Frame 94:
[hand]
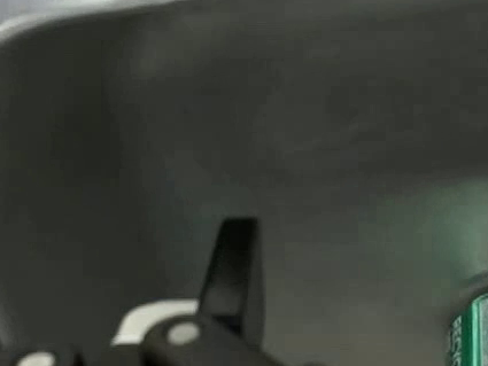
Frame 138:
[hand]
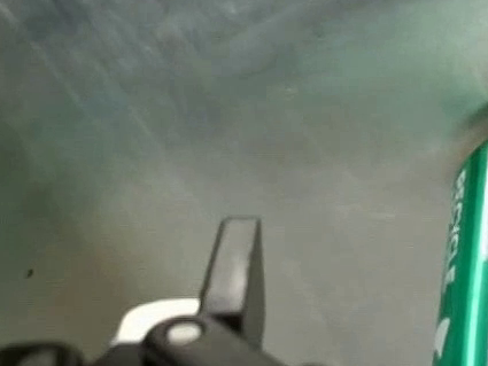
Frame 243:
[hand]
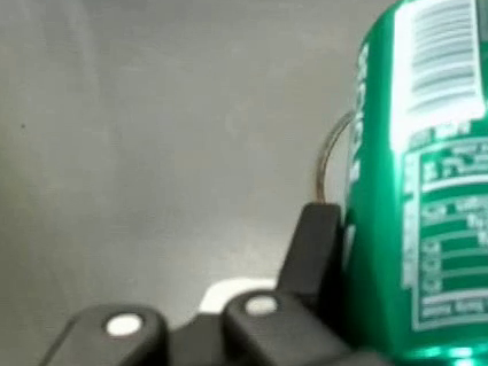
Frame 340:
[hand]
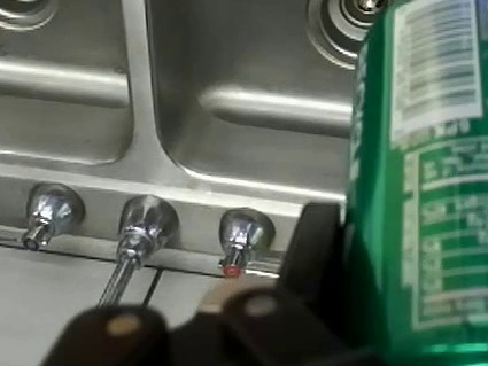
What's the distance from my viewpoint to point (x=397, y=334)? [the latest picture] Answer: 4.9 in
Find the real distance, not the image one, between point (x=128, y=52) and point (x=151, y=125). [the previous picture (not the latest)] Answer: 1.1 in
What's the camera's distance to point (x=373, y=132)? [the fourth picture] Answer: 6.3 in
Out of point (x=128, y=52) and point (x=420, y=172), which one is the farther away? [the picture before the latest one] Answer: Point (x=128, y=52)
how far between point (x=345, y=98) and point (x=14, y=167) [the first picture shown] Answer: 4.5 in
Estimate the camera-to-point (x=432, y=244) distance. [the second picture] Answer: 9.5 in
